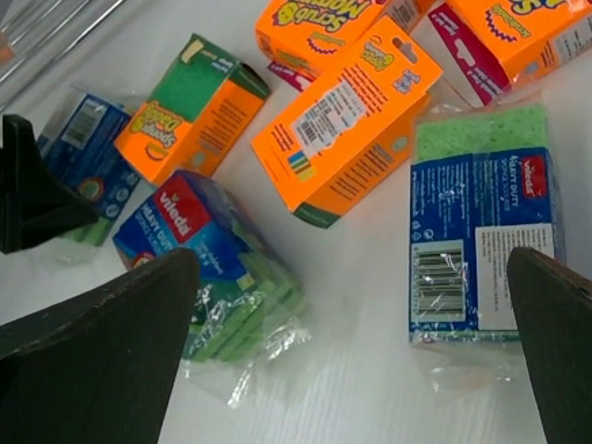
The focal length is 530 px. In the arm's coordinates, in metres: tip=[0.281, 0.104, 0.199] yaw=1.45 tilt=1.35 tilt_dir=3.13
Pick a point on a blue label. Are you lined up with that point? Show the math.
Blue label: pixel (479, 230)
Spot straight below the gripper: (464, 333)
Offset right in the picture ≈ 0.013 m
Offset up in the picture ≈ 0.049 m
Picture right, in the arm's axes = (cos(yaw), sin(yaw)) = (cos(1.45), sin(1.45)) = (0.121, 0.993)
Picture up, in the arm's axes = (-sin(yaw), cos(yaw)) = (-0.993, 0.121)
Move = offset right × picture right + offset up × picture up = 0.013 × (0.121, 0.993) + 0.049 × (-0.993, 0.121) = (-0.047, 0.019) m
Target = tip + move = (0.281, 0.104) + (-0.047, 0.019) = (0.234, 0.123) m
Length of the move = √((-0.047)² + 0.019²) = 0.051 m
Lined up (within 0.02 m)? 0.051 ≥ 0.02, so no
